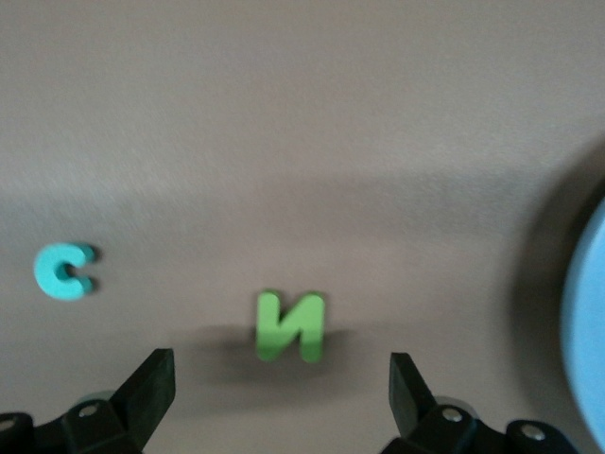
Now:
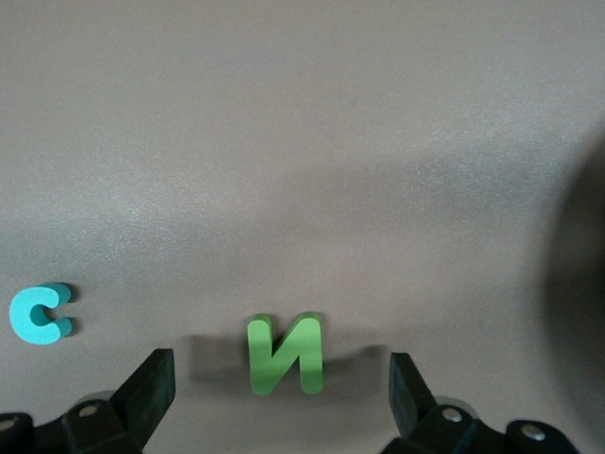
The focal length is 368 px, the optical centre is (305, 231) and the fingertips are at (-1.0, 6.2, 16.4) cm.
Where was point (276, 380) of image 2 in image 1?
[279, 349]
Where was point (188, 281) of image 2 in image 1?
[206, 253]
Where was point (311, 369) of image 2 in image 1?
[311, 341]
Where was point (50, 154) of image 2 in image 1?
[86, 123]
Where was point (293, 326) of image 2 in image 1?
[298, 301]
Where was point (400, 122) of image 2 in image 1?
[410, 132]
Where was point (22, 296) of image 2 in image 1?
[48, 250]
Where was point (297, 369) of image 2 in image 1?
[298, 341]
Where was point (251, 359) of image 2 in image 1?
[259, 327]
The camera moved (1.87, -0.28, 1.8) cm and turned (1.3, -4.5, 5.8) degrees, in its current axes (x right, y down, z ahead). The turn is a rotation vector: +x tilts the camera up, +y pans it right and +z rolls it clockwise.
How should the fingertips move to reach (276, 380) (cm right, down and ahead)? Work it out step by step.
Same point in image 1: (279, 349)
Lens distortion: small
Without the rotation = (279, 349) rotated by (-1.3, 4.5, -5.8) degrees = (320, 359)
Parallax in x = 320 - 276 = 44 px
Pixels from centre = 320 - 305 = 15 px
Depth = (focal length × move right - pixels from centre × move ahead) / parallax = (368 × 1.87 - 15 × 1.8) / 44 = (688.16 - 27) / 44 = 661.16 / 44 = 15.0 cm
Right of the camera = (x - centre x) × depth / focal length = (276 - 305) × 15.0 / 368 = -1.2 cm
Down from the camera = (y - centre y) × depth / focal length = (380 - 231) × 15.0 / 368 = 6.1 cm
From the fingertips = (right, down, depth) - fingertips = (-1.2, 6.1, 15.0) - (-1.0, 6.2, 16.4) = (-0.2, -0.1, -1.4) cm
Between the fingers? yes
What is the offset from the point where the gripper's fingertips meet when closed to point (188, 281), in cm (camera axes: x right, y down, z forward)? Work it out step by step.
Same point in image 1: (206, 253)
Lens distortion: small
Without the rotation = (206, 253) rotated by (-1.3, 4.5, -5.8) degrees = (239, 269)
Parallax in x = 239 - 188 = 51 px
Pixels from centre = 239 - 305 = -66 px
Depth = (focal length × move right - pixels from centre × move ahead) / parallax = (368 × 1.87 - (-66) × 1.8) / 51 = (688.16 - (-118.8)) / 51 = 806.96 / 51 = 15.8 cm
Right of the camera = (x - centre x) × depth / focal length = (188 - 305) × 15.8 / 368 = -5.0 cm
Down from the camera = (y - centre y) × depth / focal length = (281 - 231) × 15.8 / 368 = 2.1 cm
From the fingertips = (right, down, depth) - fingertips = (-5.0, 2.1, 15.8) - (-1.0, 6.2, 16.4) = (-4.0, -4.1, -0.6) cm
Between the fingers? no
